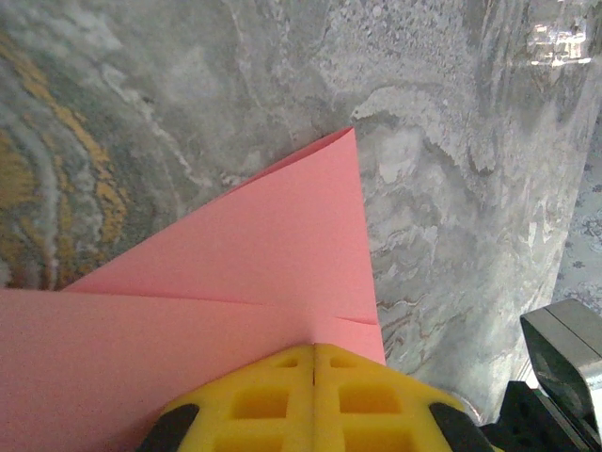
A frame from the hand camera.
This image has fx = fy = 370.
The camera is separated from the surface at x=291, y=363 by 8.0 cm.
The actual distance between the surface at x=266, y=309 and the surface at x=341, y=70 is close to 5.4 cm.
Of the pair the surface at x=341, y=70 and the surface at x=557, y=83, the one farther out is the surface at x=557, y=83.
The distance between the lens and the surface at x=266, y=309 is 7.7 cm.
The distance of the surface at x=557, y=83 from the surface at x=291, y=363 is about 25.8 cm.
A string stretched from the surface at x=382, y=264 to the surface at x=179, y=341 would measure 7.0 cm.
From the lens, the surface at x=316, y=212 is about 8.2 cm away.
